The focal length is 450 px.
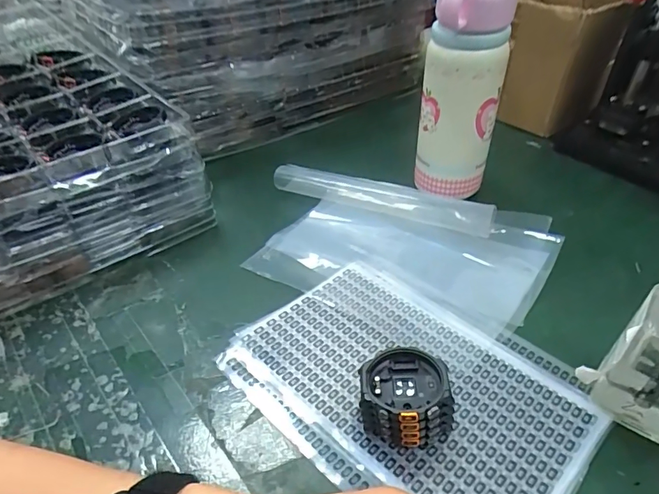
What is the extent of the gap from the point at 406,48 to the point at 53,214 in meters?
0.552

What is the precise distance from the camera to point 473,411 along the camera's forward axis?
0.935 feet

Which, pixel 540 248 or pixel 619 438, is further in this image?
pixel 540 248

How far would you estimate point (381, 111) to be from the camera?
704mm

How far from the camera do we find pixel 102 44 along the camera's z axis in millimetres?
572

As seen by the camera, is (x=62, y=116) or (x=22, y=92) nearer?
(x=62, y=116)

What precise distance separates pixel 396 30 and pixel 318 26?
13.7 centimetres

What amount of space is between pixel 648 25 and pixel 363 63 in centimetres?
34.5

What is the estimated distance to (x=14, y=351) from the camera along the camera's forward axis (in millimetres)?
339

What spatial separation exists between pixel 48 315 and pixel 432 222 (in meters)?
0.349

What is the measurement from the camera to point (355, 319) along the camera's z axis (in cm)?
35.2

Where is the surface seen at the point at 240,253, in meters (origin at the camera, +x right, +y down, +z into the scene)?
(-0.084, 0.008, 0.436)

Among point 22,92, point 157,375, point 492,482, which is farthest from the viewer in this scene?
point 22,92

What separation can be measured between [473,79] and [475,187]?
0.122m

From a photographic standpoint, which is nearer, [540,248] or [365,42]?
[540,248]

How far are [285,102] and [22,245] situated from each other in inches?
14.67

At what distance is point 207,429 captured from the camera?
0.283 meters

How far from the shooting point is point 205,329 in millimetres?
353

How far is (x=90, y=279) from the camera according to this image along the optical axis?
40.0 cm

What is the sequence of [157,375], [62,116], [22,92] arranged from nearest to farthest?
[157,375] < [62,116] < [22,92]

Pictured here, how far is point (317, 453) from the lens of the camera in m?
0.269

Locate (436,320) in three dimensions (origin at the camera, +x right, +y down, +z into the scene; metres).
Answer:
(0.084, 0.059, 0.347)

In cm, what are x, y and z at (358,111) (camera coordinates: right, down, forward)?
(4.4, -19.7, 69.9)
